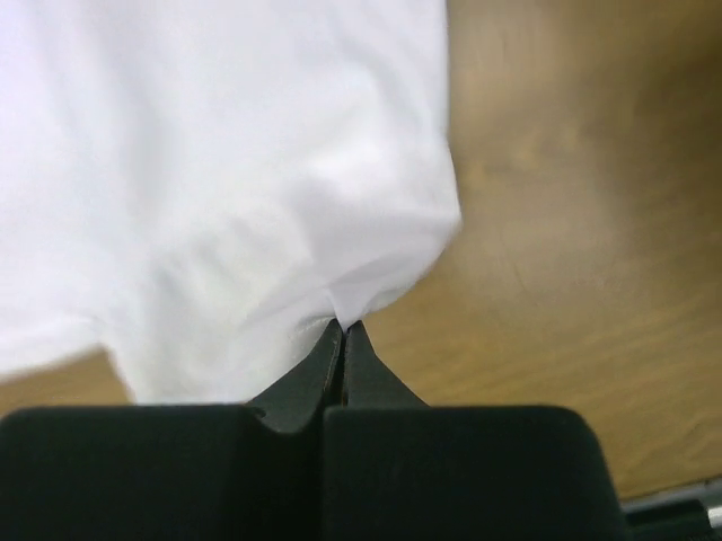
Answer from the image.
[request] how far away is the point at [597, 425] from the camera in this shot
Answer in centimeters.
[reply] Estimated at 21.7 cm.
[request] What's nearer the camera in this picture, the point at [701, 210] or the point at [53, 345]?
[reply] That's the point at [701, 210].
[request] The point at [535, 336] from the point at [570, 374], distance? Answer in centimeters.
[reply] 2.7 cm or so.
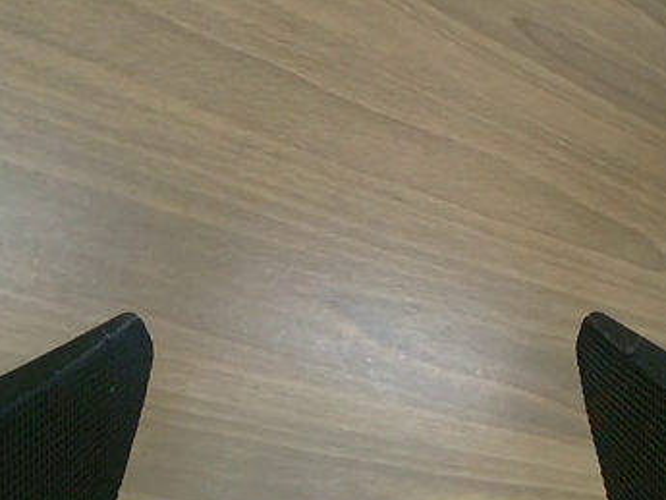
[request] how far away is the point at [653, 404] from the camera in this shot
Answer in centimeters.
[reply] Estimated at 10.5 cm.
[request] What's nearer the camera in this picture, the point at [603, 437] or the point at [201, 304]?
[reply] That's the point at [603, 437].
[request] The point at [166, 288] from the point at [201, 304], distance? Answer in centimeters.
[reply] 1.3 cm or so.
